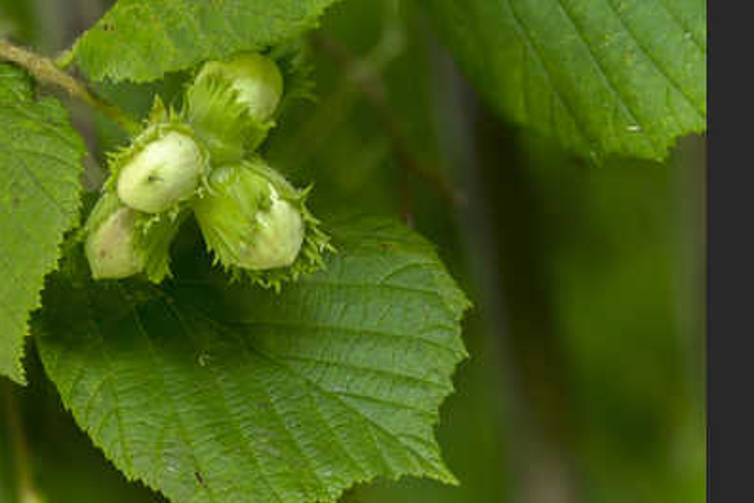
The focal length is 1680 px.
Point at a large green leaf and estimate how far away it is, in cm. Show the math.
Location: (265, 374)
Opposite edges: (59, 393), (463, 355)
Size in the image = sqrt((463 - 59)^2 + (393 - 355)^2) = 406 px
Physical size: about 7.7 cm
Distance from the camera = focal length * physical size / size in the image = 1680 * 7.7 / 406 = 31.9 cm
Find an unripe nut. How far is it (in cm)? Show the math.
Location: (160, 174)
Opposite edges: (124, 202), (197, 145)
Size in the image = sqrt((197 - 124)^2 + (202 - 145)^2) = 93 px
Physical size: about 1.6 cm
Distance from the camera = focal length * physical size / size in the image = 1680 * 1.6 / 93 = 28.9 cm
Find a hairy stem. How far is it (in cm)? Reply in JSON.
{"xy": [29, 65], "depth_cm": 30.5}
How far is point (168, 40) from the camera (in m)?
0.294
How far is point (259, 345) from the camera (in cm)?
32.3
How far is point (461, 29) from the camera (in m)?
0.345
